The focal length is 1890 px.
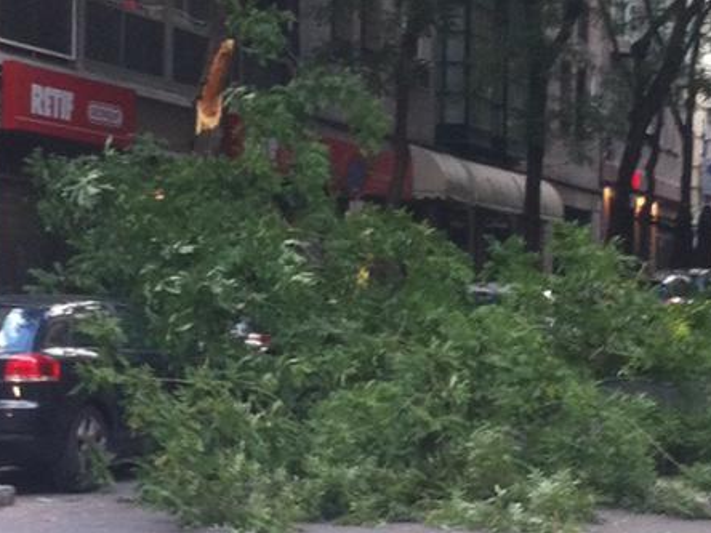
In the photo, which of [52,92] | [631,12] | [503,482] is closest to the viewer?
[503,482]

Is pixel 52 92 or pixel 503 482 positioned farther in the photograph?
pixel 52 92

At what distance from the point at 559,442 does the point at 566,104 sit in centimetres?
2200

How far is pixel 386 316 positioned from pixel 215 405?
207 centimetres

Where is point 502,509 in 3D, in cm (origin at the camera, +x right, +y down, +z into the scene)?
(89, 148, 1147)

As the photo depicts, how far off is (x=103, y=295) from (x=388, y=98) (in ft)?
66.3

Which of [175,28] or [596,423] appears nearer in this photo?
[596,423]

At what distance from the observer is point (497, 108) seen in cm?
3846

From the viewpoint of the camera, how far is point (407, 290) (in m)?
13.3

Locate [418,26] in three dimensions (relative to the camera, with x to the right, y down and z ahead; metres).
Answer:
(0.86, -3.27, 25.75)

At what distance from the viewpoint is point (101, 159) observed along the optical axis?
1428 centimetres

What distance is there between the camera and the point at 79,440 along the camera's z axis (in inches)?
521

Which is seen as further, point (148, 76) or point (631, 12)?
point (631, 12)

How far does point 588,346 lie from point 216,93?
18.4ft

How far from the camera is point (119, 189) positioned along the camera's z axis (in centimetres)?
1302

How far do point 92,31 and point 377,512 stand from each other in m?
15.0

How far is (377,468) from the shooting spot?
11922 millimetres

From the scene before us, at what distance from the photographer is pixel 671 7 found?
34.3m

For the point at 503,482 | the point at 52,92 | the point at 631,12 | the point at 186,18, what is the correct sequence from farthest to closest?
the point at 631,12
the point at 186,18
the point at 52,92
the point at 503,482

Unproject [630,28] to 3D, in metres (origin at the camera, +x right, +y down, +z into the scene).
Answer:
(5.29, -4.59, 36.40)

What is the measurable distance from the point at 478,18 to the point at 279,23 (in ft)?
61.4

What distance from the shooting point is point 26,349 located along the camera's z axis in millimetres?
13004

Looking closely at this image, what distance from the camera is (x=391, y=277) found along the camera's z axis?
13500mm
